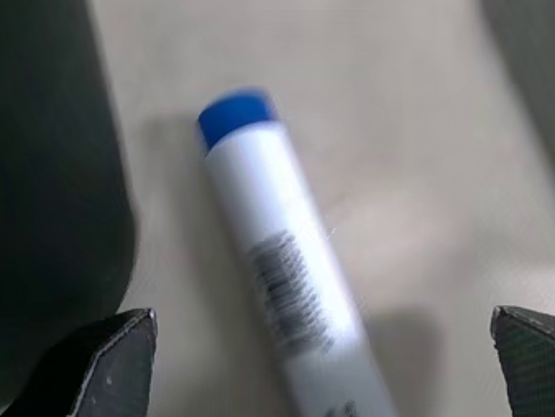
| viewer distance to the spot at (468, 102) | 0.125 m |
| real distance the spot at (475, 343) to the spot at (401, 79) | 0.052 m |
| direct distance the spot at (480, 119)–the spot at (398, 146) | 0.017 m |
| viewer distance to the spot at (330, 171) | 0.120 m |
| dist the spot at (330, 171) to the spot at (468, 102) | 0.030 m |
